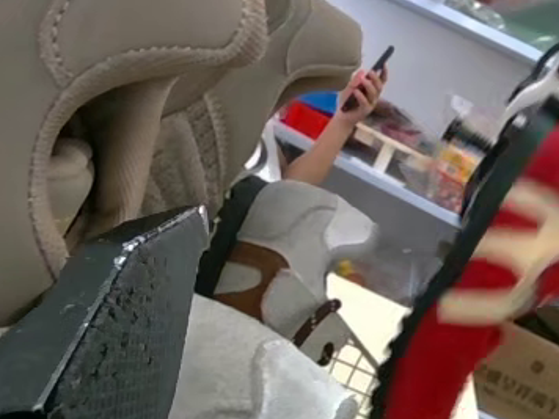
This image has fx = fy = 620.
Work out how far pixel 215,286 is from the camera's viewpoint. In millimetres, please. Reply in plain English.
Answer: The picture puts pixel 215,286 at a depth of 265 mm.
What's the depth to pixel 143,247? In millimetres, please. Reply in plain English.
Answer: From the viewpoint of this photo, pixel 143,247 is 80 mm away.
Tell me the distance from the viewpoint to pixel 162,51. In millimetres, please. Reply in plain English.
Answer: Relative to the camera, pixel 162,51 sits at a depth of 113 mm.
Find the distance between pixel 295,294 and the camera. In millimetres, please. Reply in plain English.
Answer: The estimated depth of pixel 295,294 from the camera is 252 mm.
